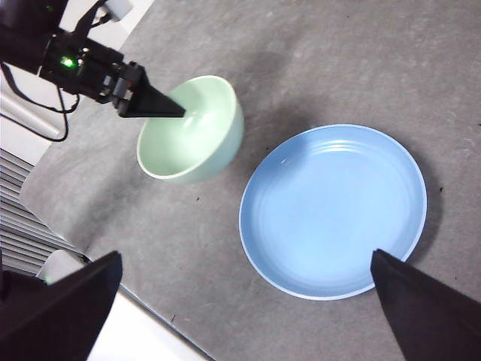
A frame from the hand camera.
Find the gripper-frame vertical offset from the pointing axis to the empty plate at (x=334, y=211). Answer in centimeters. Down by 9.4 centimeters
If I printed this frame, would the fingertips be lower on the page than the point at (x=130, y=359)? No
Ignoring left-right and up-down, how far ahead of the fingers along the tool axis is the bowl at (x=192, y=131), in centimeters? 32.7 centimeters
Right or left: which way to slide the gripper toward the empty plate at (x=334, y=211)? Right
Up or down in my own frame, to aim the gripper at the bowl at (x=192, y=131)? Down
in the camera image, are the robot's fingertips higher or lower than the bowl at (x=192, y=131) Lower
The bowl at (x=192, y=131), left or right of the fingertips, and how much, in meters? Left by 0.071 meters
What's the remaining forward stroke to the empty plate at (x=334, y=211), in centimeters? 22.7 centimeters
